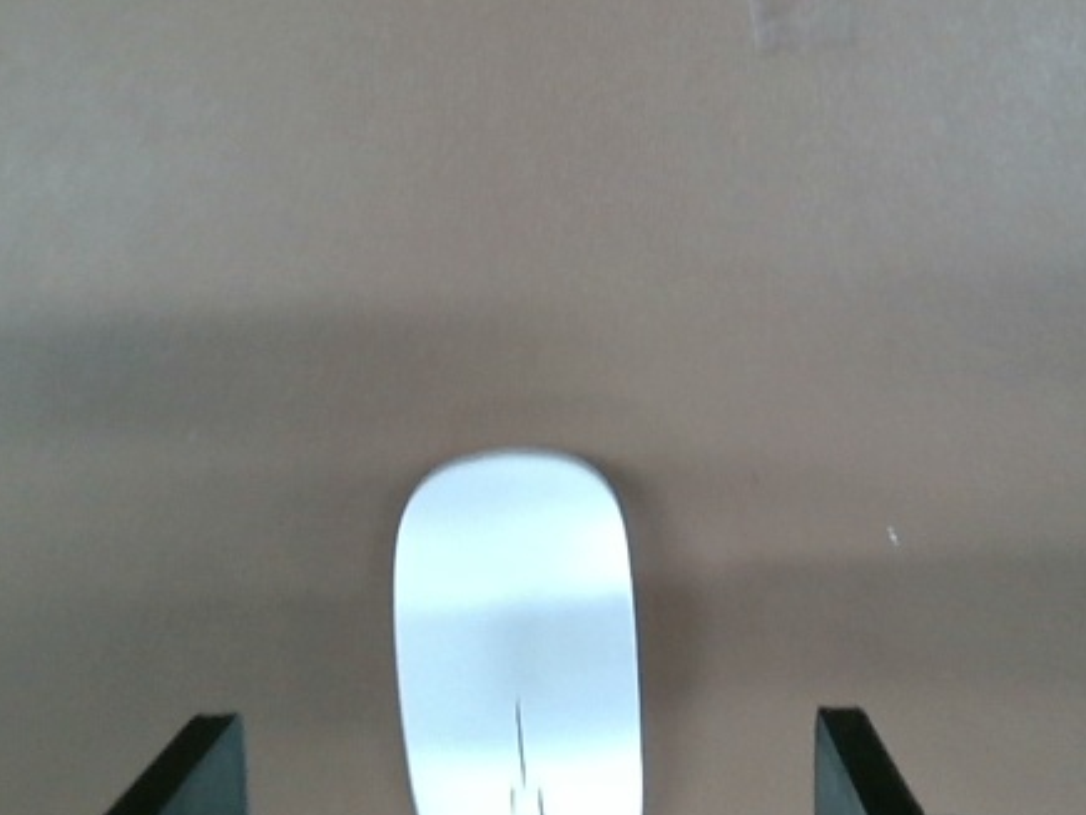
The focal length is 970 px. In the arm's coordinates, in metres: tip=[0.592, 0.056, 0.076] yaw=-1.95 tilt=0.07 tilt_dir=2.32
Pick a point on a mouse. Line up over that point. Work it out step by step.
Mouse: at (521, 664)
Going straight down, the gripper lands at: (561, 579)
Offset right in the image ~ -0.011 m
Offset up in the image ~ -0.022 m
Image right, in the arm's axes = (cos(yaw), sin(yaw)) = (cos(-1.95), sin(-1.95)) = (-0.370, -0.929)
Image up, in the arm's axes = (-sin(yaw), cos(yaw)) = (0.929, -0.370)
Move = offset right * image right + offset up * image up = -0.011 * (-0.370, -0.929) + (-0.022) * (0.929, -0.370) = (-0.016, 0.018) m
Target = tip + move = (0.592, 0.056) + (-0.016, 0.018) = (0.576, 0.074) m
Length of the move = sqrt((-0.016)**2 + 0.018**2) = 0.024 m
Lined up already (within 0.02 m)? 0.024 >= 0.02, so no
